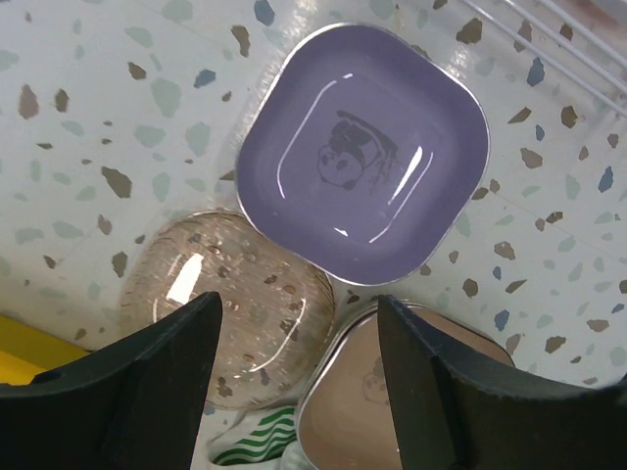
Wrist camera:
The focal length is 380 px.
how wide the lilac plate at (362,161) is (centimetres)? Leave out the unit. 14.4
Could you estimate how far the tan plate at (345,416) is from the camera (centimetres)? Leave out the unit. 30.3
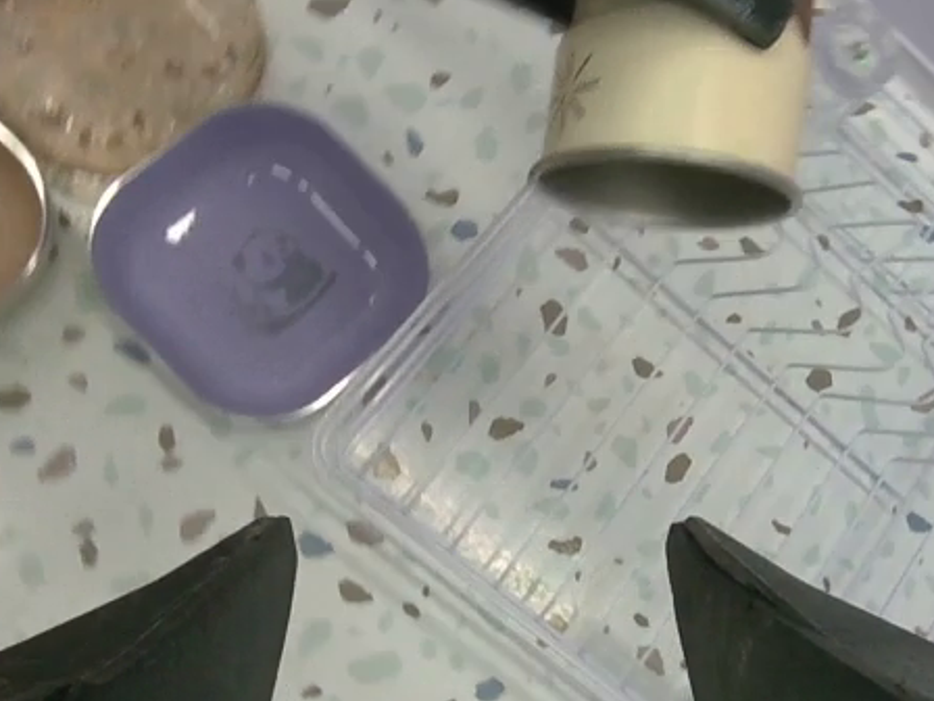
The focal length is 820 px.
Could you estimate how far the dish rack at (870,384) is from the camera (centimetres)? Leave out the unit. 51.7
